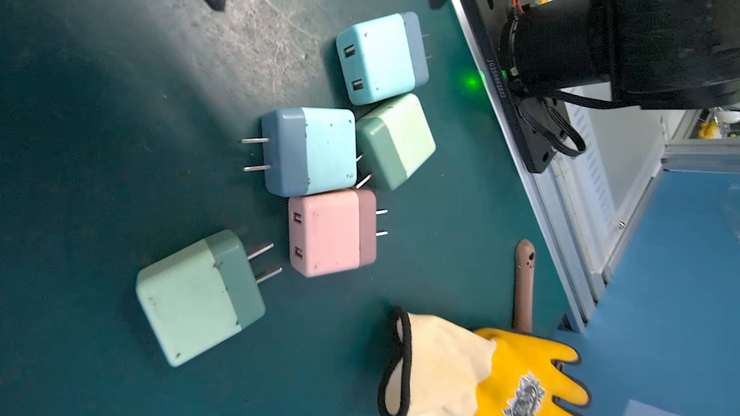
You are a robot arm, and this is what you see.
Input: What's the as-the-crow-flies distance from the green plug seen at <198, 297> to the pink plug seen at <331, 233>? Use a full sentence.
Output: The distance from the green plug seen at <198, 297> to the pink plug seen at <331, 233> is 70 millimeters.
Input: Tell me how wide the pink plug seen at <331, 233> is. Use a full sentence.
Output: The pink plug seen at <331, 233> is approximately 50 millimeters in width.
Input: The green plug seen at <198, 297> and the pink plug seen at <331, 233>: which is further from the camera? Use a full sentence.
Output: In this photo, of the green plug seen at <198, 297> and the pink plug seen at <331, 233>, the more distant one is the pink plug.
